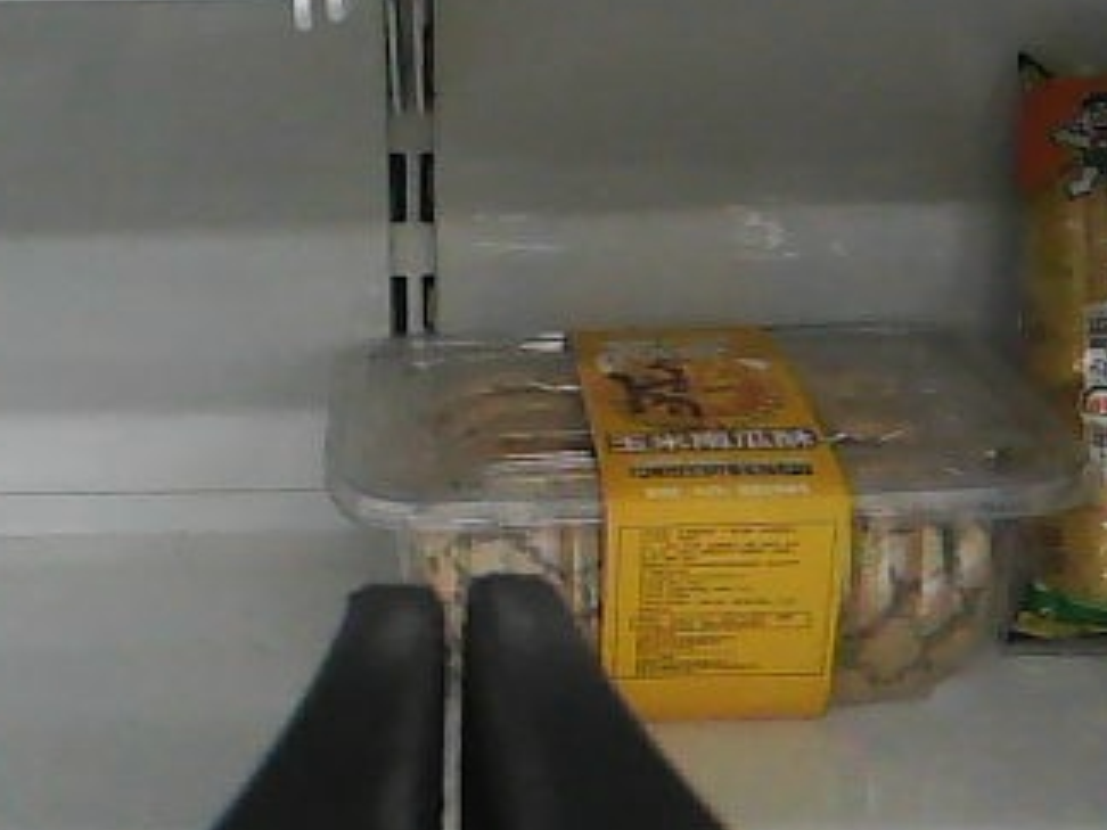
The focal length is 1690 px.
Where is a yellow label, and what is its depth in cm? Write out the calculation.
Location: (729, 507)
Endpoints: (608, 533), (852, 508)
Span in pixels = sqrt((852 - 608)^2 + (533 - 508)^2) = 245 px
Actual span ≈ 7.3 cm
Distance = focal length * actual span / span in pixels = 1690 * 7.3 / 245 = 50.4 cm
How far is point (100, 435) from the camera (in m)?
0.679
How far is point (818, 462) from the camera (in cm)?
51.8
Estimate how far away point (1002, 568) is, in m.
0.538
